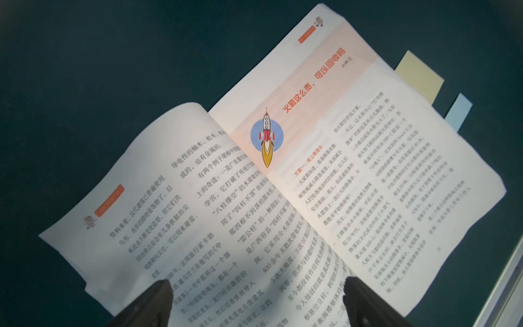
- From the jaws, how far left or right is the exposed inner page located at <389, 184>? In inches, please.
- From here, 4.9 in right.
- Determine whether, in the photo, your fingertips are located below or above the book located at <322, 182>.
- The fingertips appear below the book located at <322, 182> in the photo.
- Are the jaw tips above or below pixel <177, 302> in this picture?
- In the picture, the jaw tips are above pixel <177, 302>.
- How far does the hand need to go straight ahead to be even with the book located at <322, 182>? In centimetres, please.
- About 8.4 cm, forward only.
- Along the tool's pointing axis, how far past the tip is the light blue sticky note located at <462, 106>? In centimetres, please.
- The light blue sticky note located at <462, 106>: 13.9 cm.
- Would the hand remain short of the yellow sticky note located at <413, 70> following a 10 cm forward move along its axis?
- Yep.
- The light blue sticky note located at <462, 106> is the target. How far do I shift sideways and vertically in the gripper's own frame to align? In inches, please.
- To center the light blue sticky note located at <462, 106> on the tool axis, the gripper moves 8.5 in right and 2.2 in up.
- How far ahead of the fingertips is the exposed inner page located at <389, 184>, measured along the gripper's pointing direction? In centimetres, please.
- 8.8 cm ahead.
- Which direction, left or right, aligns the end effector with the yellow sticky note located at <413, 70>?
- From what I can see, right.
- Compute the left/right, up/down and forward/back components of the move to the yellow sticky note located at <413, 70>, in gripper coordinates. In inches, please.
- The TCP reaches the yellow sticky note located at <413, 70> after a tool-frame translation of 6.4 in right, 3.4 in up and 6.0 in forward.
